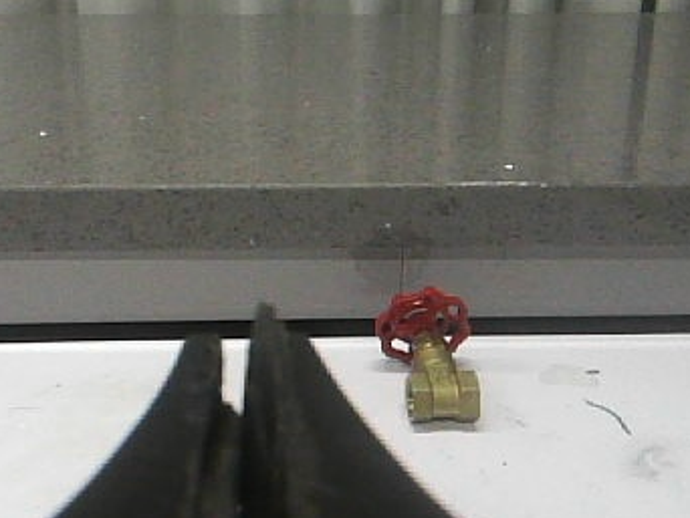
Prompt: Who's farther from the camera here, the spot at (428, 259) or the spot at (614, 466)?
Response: spot at (428, 259)

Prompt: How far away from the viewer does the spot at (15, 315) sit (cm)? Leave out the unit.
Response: 57.7

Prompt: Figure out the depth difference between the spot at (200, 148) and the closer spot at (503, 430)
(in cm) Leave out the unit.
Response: 11.5

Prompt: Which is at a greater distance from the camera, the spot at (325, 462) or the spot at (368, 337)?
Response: spot at (368, 337)

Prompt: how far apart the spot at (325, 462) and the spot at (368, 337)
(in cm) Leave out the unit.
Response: 50.5

